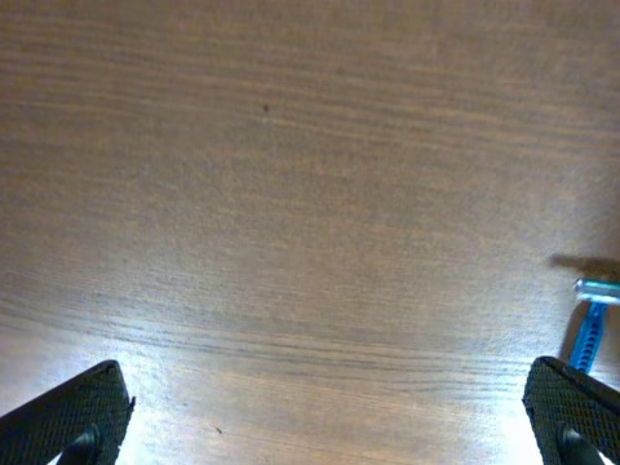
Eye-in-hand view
Looking at the spot at (239, 330) and the spot at (583, 379), the one further back is the spot at (239, 330).
Looking at the spot at (552, 406) and the spot at (517, 74), the one further back is the spot at (517, 74).
The actual distance between the spot at (552, 406) and the spot at (300, 213) is close to 20.2 centimetres.
The photo places the spot at (579, 106) at a depth of 23.0 centimetres.
The camera is separated from the spot at (300, 213) by 27.1 centimetres.
The camera sees the spot at (415, 247) at a depth of 26.5 centimetres.
